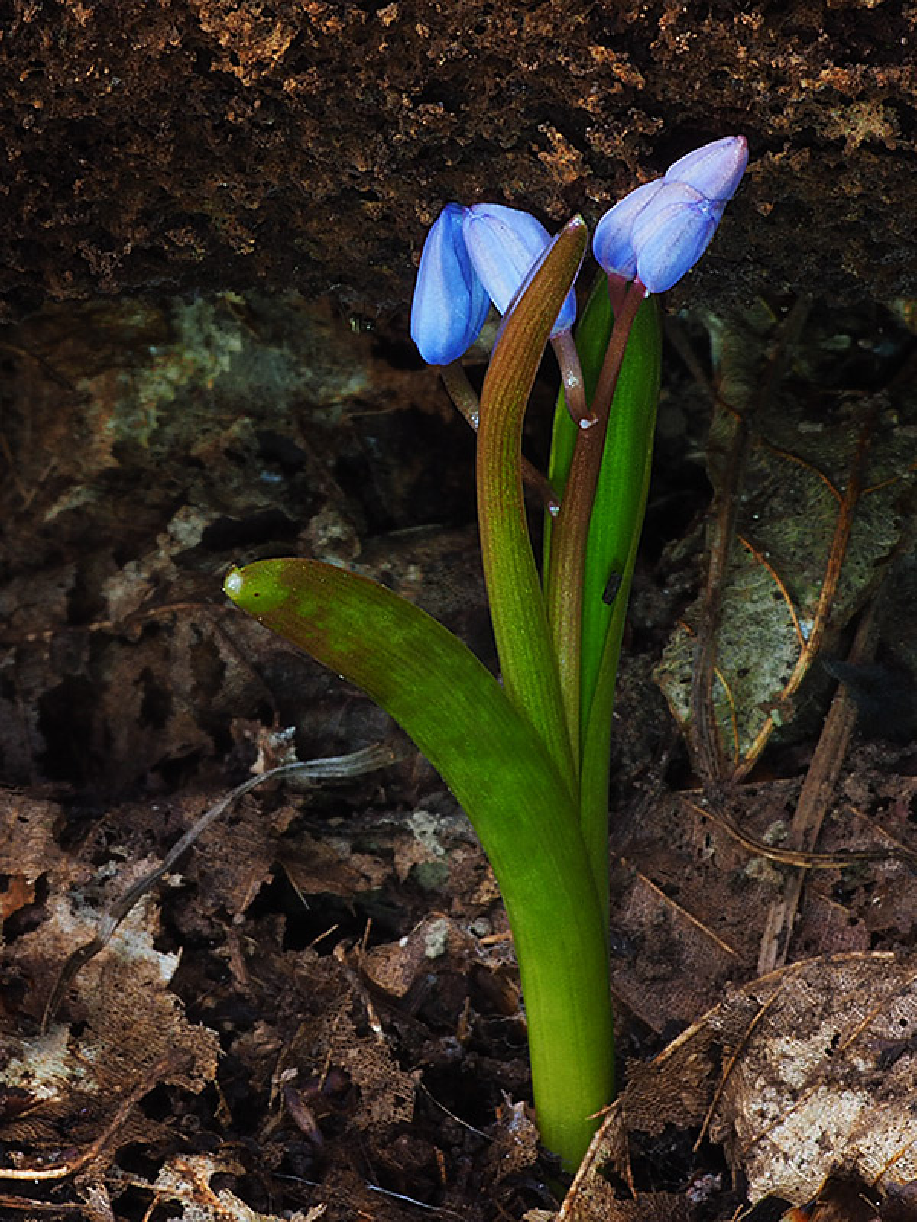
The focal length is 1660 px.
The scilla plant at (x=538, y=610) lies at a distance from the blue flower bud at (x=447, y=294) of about 3.7 cm.
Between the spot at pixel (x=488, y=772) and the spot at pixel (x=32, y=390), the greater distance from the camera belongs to the spot at pixel (x=32, y=390).
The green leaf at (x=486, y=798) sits 18.2 cm from the camera.
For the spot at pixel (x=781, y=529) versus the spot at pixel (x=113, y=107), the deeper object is the spot at pixel (x=781, y=529).
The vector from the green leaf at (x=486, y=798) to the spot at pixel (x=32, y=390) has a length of 11.1 cm.
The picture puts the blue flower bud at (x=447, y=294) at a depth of 18.5 cm.
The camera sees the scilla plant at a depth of 18.6 cm.
